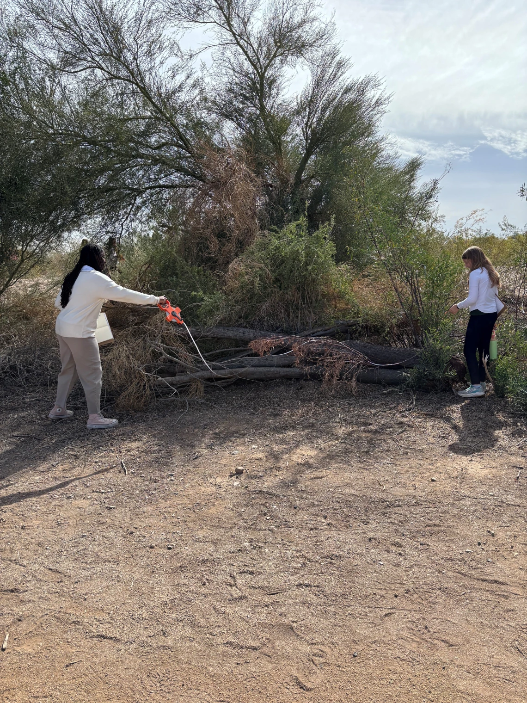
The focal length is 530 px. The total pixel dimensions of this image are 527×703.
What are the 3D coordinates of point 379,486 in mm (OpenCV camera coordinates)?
(839, 977, 3857)

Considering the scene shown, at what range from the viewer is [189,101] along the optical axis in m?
8.59

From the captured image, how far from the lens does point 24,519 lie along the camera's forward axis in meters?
3.61

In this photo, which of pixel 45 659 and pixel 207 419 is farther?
pixel 207 419

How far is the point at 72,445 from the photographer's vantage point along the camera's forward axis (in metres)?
4.91

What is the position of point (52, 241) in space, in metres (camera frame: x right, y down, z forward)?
(-3.28, -1.72, 8.30)

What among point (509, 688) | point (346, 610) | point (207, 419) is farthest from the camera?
point (207, 419)

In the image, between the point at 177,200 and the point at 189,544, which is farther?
the point at 177,200

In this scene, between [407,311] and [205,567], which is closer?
[205,567]

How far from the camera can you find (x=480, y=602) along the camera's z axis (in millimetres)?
2639

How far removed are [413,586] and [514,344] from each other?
13.0 feet

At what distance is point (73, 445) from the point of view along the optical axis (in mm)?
4906

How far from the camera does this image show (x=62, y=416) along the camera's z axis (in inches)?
217

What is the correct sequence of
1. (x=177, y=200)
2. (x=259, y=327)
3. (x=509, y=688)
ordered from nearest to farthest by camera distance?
(x=509, y=688), (x=259, y=327), (x=177, y=200)

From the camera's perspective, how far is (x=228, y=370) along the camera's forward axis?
5.99 m

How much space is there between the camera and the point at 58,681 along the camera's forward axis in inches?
88.4

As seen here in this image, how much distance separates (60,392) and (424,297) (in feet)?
13.6

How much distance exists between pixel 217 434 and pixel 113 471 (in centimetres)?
106

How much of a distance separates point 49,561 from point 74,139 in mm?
6580

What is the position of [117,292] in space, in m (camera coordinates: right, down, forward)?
(-1.35, -0.55, 4.90)

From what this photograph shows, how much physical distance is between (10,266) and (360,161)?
19.1 ft

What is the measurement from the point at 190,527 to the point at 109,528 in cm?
53

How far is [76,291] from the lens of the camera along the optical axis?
495cm
